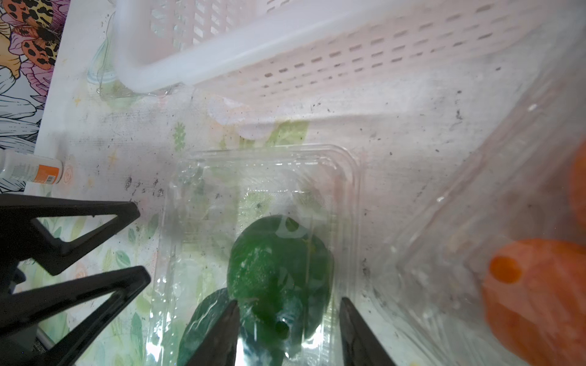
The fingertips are 7.2 cm off the table.
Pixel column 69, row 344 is 9.7 cm above the table.
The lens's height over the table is 16.5 cm.
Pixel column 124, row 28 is 10.1 cm above the table.
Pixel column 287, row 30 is 9.7 cm above the table.
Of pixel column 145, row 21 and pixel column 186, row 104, pixel column 186, row 104 is lower.
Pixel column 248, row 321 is 6.8 cm above the table.
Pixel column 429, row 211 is 0.0 cm above the table.
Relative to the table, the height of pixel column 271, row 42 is 9.7 cm.
